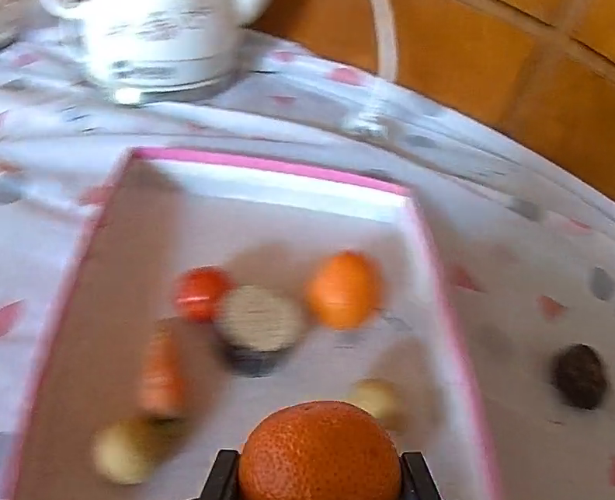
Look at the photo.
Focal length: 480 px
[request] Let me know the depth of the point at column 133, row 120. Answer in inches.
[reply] 13.9 in
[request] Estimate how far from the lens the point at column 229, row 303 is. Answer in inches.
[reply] 8.2 in
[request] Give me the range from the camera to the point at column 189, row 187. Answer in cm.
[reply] 30.1 cm
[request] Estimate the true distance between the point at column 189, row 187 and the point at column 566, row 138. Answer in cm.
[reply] 38.8 cm
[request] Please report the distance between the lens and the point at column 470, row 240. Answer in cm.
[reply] 34.9 cm
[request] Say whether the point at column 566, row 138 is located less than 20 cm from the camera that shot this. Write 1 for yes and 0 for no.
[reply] 0
